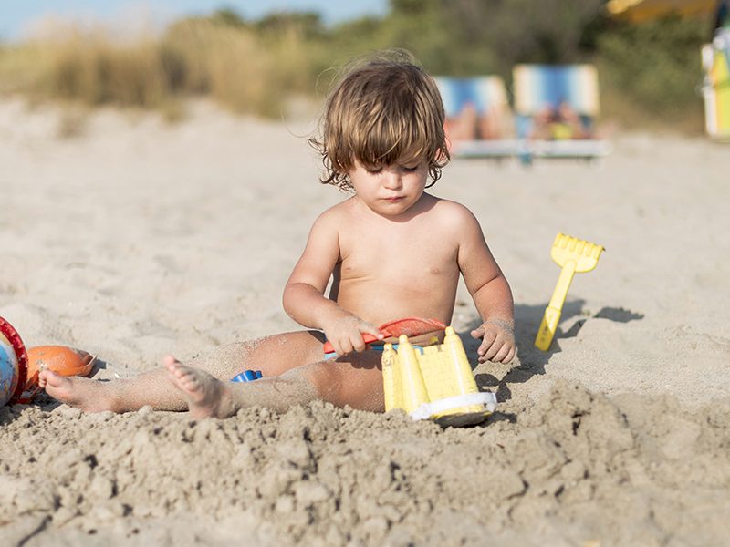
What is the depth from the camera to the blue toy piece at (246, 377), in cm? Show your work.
Edge pixels: (231, 379), (262, 375)
Actual size across the view ≈ 8.6 cm
Size in pixels = √((262 - 231)² + (379 - 375)²) = 31 px
Focal length ≈ 870 px
Distance from the camera = focal length · actual size / size in pixels = 870 · 8.6 / 31 = 241.4 cm
